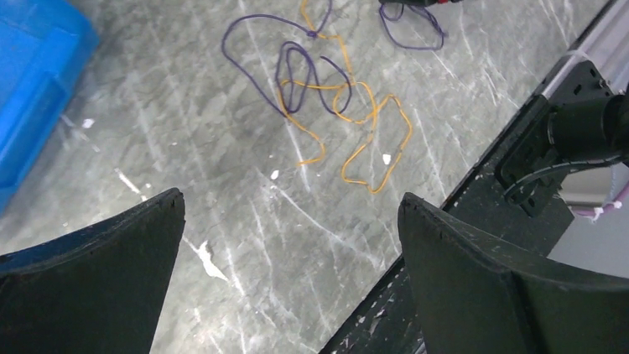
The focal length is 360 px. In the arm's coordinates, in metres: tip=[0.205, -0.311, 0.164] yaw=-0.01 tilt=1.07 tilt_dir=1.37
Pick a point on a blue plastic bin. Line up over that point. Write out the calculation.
Blue plastic bin: pixel (23, 39)
Where the gripper would land: (236, 202)
Error right in the image ~ -0.153 m
Error up in the image ~ 0.108 m
Image right, in the arm's axes = (cos(yaw), sin(yaw)) = (cos(-0.01), sin(-0.01)) = (1.000, -0.010)
Image up, in the arm's axes = (-sin(yaw), cos(yaw)) = (0.010, 1.000)
Move = error right * image right + error up * image up = -0.153 * (1.000, -0.010) + 0.108 * (0.010, 1.000) = (-0.152, 0.110) m
New position = tip + move = (0.205, -0.311) + (-0.152, 0.110) = (0.053, -0.201) m
Length of the move = sqrt((-0.152)**2 + 0.110**2) = 0.188 m
Lined up to begin with (within 0.02 m)? 0.188 >= 0.02, so no
